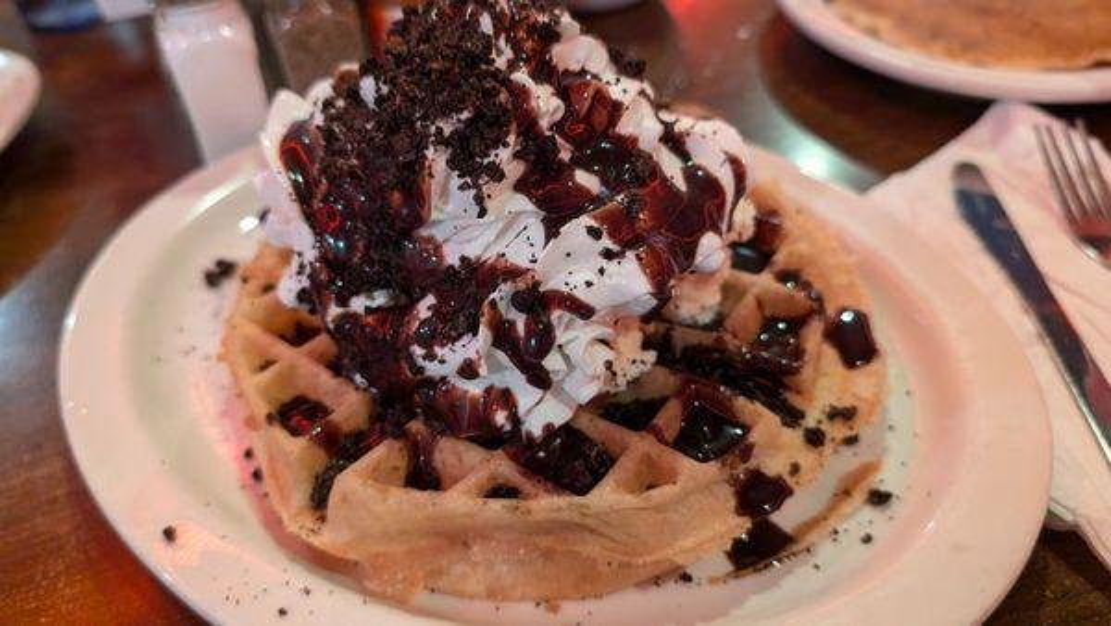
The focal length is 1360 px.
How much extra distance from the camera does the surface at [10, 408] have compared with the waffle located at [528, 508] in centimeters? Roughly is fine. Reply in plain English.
Depth difference is 10 centimeters.
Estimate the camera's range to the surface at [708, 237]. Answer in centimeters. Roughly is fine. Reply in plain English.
It's about 39 centimeters away.
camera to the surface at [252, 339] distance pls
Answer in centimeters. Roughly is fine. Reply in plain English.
Looks like 43 centimeters.
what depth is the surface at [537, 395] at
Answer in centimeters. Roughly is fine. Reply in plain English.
The depth is 39 centimeters.
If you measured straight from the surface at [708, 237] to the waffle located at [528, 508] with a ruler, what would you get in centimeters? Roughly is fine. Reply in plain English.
I get 9 centimeters.
